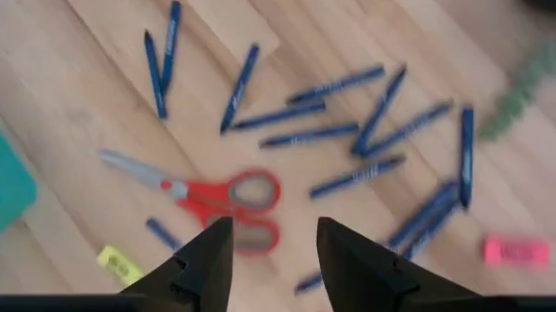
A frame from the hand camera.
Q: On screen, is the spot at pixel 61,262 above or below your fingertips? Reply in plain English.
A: The spot at pixel 61,262 appears below the fingertips in the picture.
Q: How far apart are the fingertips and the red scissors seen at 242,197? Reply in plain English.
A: The straight-line distance between the gripper tips and the red scissors seen at 242,197 is 7.1 inches.
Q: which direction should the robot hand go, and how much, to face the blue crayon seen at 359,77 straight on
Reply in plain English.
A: The horizontal and vertical correction to target the blue crayon seen at 359,77 is 3.4 inches to the right and 1.6 inches up.
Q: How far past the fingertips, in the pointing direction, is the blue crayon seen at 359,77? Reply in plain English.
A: The approach-axis offset between the TCP and the blue crayon seen at 359,77 is 7.4 inches.
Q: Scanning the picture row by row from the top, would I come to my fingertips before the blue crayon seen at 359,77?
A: No.
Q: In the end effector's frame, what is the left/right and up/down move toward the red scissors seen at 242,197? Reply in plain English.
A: In the gripper's own frame, pointing the fingers straight at the red scissors seen at 242,197 calls for a shift of 0.6 inches to the left and 2.6 inches down.
